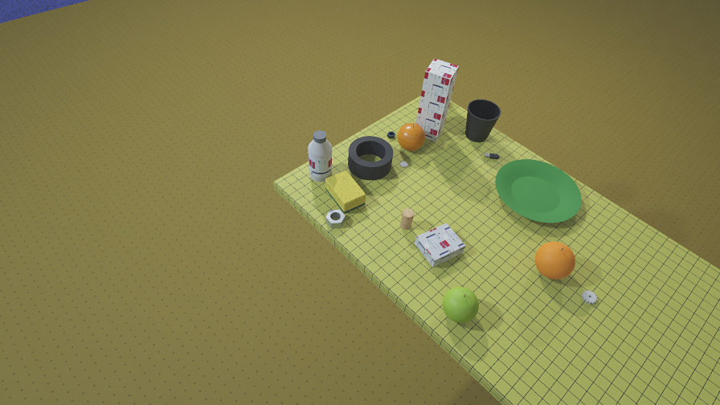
depth of the nut near (x=335, y=214)
I need it in inches. Round it.
42
Which has the larger depth value, pixel (x=140, y=183) or the box near (x=435, y=97)?
pixel (x=140, y=183)
Tell me the distance between the box near (x=435, y=97) and the nut near (x=335, y=214). I need it in inches. Round it.
16
Which of pixel (x=554, y=194) or pixel (x=89, y=213) is the shorter distance from the camera?
pixel (x=554, y=194)
